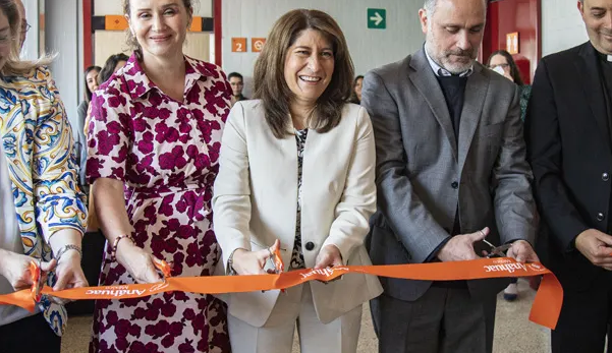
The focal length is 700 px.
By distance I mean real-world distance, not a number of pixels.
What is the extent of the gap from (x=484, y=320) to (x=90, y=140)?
1.29m

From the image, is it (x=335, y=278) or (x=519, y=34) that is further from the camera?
(x=519, y=34)

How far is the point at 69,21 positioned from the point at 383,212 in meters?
10.3

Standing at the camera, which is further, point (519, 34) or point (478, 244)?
point (519, 34)

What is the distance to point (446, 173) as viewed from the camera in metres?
2.13

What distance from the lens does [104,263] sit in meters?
2.12

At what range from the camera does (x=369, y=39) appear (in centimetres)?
1202

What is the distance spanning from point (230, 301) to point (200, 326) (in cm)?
16

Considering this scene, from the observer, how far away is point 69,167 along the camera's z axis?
1915mm

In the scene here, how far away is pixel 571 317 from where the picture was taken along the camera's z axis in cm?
224

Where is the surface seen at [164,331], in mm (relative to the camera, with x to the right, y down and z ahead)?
(-412, 451, 2071)

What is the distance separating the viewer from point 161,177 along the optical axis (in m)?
2.06

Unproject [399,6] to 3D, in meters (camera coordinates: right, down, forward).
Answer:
(1.63, -2.95, 12.04)

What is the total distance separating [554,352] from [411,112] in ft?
3.03

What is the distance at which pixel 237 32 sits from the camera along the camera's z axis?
37.8 feet

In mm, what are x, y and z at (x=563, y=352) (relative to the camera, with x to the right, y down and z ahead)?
(834, 570, 2253)

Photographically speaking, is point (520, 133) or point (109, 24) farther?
point (109, 24)

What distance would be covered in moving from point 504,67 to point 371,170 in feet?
11.0

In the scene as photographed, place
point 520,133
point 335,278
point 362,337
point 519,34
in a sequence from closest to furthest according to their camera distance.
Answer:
point 335,278
point 520,133
point 362,337
point 519,34

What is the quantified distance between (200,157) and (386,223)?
620 millimetres

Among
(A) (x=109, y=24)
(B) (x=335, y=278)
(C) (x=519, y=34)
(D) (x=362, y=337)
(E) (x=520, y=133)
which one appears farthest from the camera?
(A) (x=109, y=24)

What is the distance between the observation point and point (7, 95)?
6.04 feet

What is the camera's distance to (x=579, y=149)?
7.21 ft
